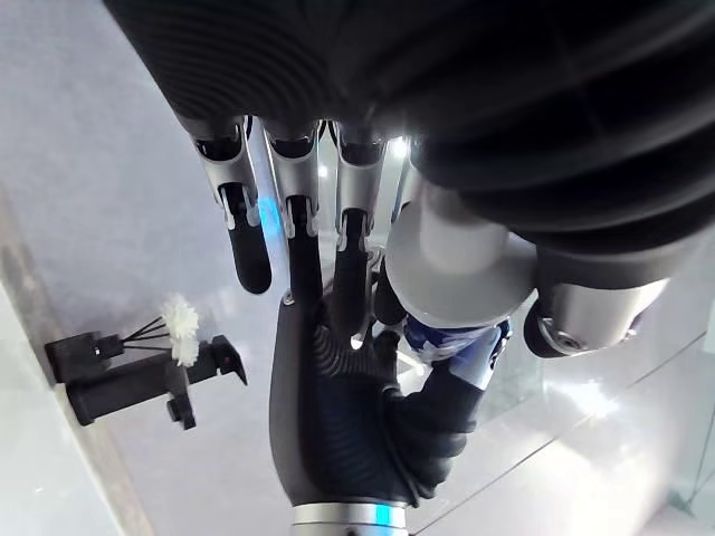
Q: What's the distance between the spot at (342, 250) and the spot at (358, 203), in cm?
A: The distance is about 2.0 centimetres.
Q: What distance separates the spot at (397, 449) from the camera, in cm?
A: Somewhere near 13.7 centimetres.
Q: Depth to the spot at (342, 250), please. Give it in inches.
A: Roughly 5.5 inches from the viewpoint.
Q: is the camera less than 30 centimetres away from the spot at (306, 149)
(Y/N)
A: Y.
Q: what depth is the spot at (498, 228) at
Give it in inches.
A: Estimated at 4.2 inches.
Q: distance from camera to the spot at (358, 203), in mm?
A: Maybe 134 millimetres.
